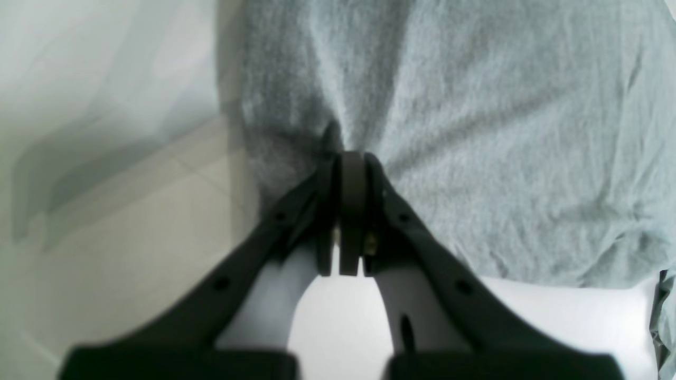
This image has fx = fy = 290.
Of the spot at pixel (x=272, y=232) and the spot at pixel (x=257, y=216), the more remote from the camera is the spot at pixel (x=257, y=216).
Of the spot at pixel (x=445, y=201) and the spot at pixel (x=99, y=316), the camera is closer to the spot at pixel (x=99, y=316).
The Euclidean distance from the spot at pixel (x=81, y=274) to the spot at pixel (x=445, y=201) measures 14.6 centimetres.
